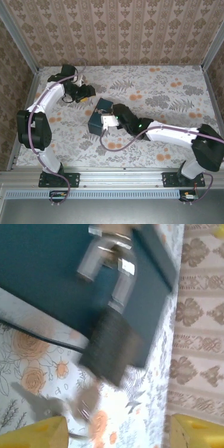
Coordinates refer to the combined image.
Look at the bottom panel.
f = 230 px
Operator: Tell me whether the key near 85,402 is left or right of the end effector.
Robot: left
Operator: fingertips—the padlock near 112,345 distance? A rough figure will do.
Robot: 0.03 metres
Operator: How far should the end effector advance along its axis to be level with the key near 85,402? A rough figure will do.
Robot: 0.17 metres
